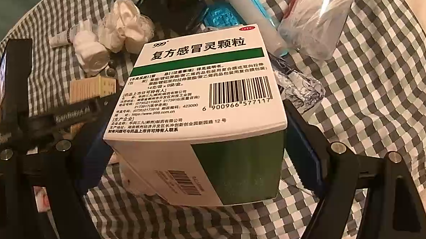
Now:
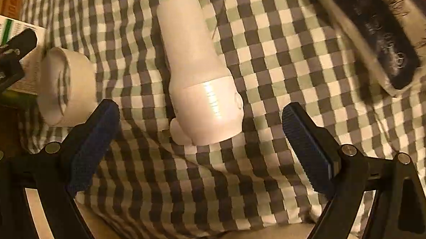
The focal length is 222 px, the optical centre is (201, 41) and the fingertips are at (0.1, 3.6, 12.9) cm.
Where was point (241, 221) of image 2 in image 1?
[194, 233]
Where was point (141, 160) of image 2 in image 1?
[117, 201]
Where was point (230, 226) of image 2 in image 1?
[188, 237]
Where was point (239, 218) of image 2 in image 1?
[193, 231]
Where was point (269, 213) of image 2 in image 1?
[211, 226]
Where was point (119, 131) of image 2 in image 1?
[101, 183]
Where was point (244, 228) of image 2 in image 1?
out of view
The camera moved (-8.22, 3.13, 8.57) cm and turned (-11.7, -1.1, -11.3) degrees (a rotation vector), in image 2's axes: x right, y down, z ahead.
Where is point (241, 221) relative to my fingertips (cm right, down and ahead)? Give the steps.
Same point in image 1: (194, 233)
Lens distortion: too large to triangulate
Estimated depth: about 11.4 cm
Right of the camera: about 2.8 cm
Down from the camera: about 12.5 cm
From the fingertips = (right, down, depth) - fingertips = (2.8, 12.5, 11.4) - (0.1, 3.6, 12.9) = (2.7, 8.9, -1.5) cm
Between the fingers? no
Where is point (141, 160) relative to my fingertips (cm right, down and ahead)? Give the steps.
Same point in image 1: (117, 201)
Lens distortion: too large to triangulate
Estimated depth: about 15.5 cm
Right of the camera: about -4.8 cm
Down from the camera: about 9.6 cm
From the fingertips = (right, down, depth) - fingertips = (-4.8, 9.6, 15.5) - (0.1, 3.6, 12.9) = (-4.9, 6.0, 2.6) cm
Between the fingers? no
